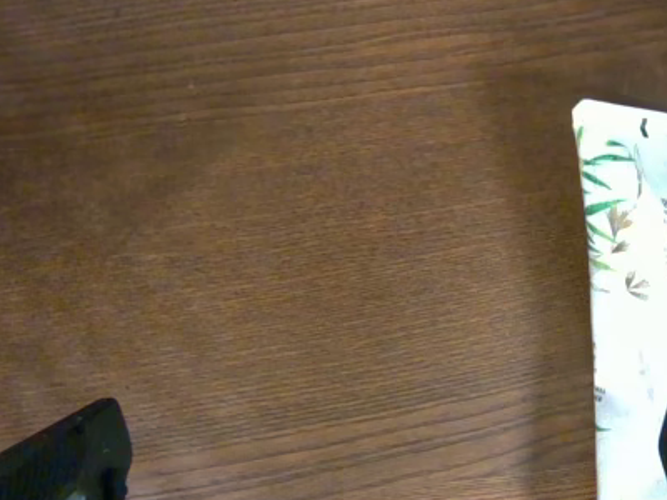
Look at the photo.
If this photo were mirrored side-to-side, on which side of centre would the pale pouch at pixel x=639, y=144 be: right or left? -> Left
Does the pale pouch come before or after the image centre in a left-to-right scan? -> After
